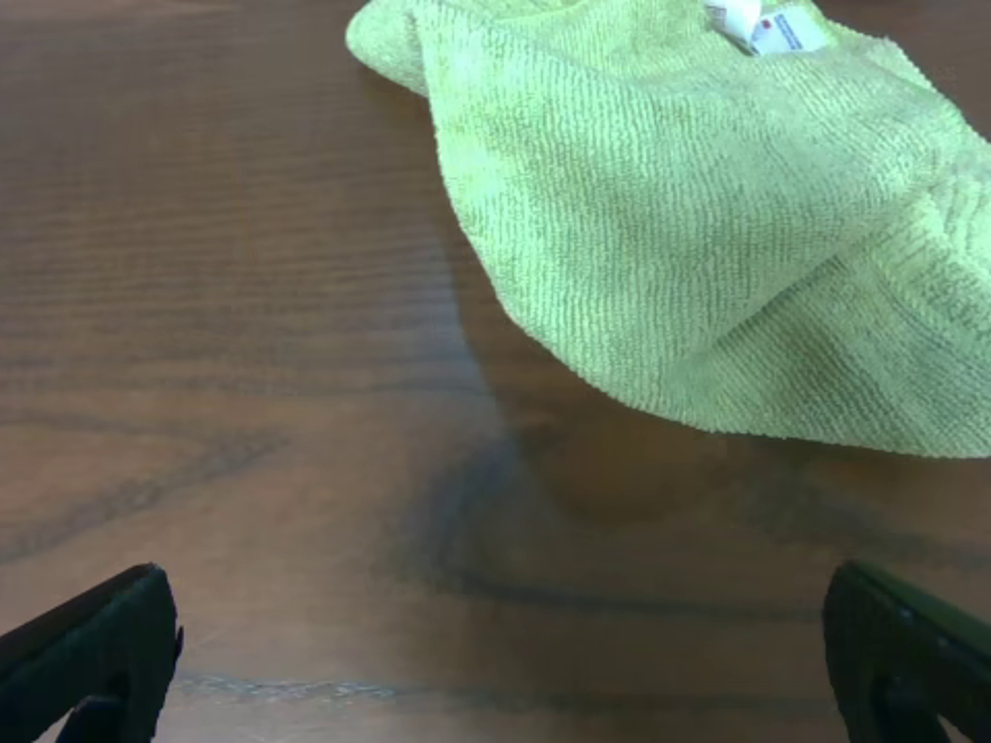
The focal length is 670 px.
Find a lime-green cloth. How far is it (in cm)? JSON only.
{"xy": [769, 246], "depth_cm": 14.9}
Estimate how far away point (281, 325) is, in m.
0.204
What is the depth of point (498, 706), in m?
0.160
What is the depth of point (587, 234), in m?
0.157
